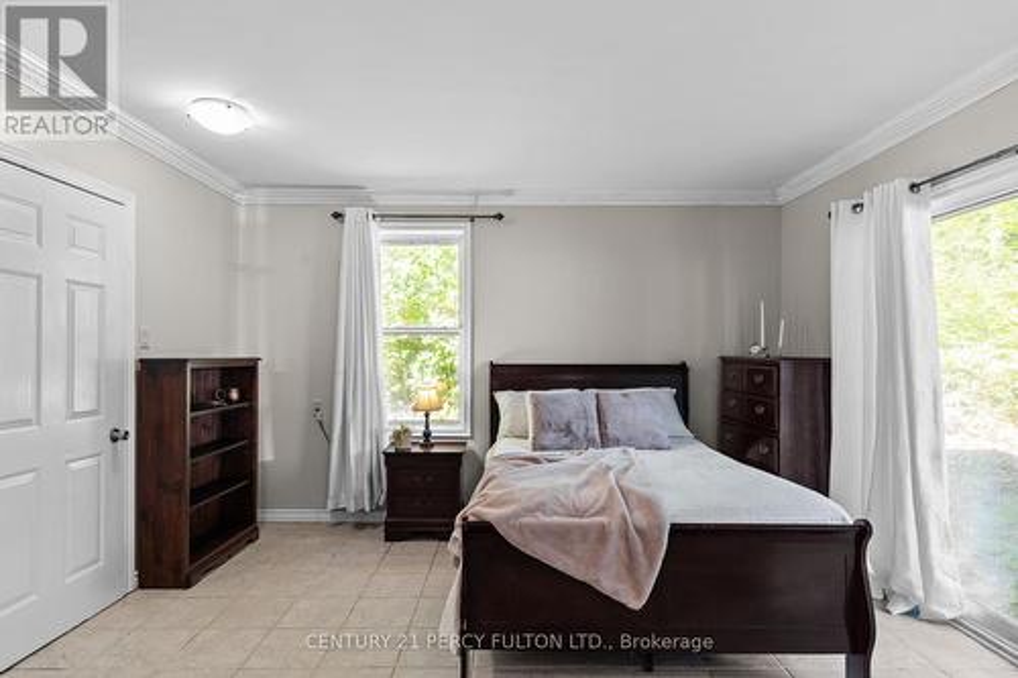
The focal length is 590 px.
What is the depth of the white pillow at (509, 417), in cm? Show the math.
Endpoints: (511, 390), (511, 438)
Real size ≈ 35.2 cm
Size in pixels = 438 - 390 = 48 px
Distance from the camera = focal length * real size / size in pixels = 590 * 35.2 / 48 = 432.7 cm
